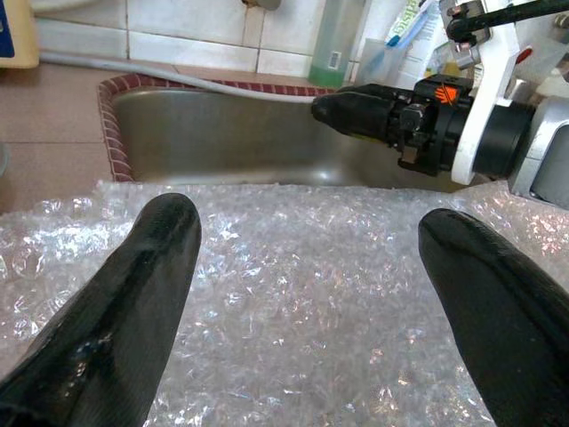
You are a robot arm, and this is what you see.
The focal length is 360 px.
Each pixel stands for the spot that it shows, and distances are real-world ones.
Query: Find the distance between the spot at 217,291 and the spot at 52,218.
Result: 0.064 m.
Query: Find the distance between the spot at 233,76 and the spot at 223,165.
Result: 0.129 m.
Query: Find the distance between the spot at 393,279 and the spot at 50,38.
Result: 0.490 m.
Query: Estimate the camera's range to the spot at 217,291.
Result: 0.138 m.
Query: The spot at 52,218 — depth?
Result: 0.127 m.
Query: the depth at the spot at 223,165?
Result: 0.531 m.
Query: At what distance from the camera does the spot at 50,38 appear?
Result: 0.428 m.
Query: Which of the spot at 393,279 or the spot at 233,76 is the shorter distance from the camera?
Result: The spot at 393,279.
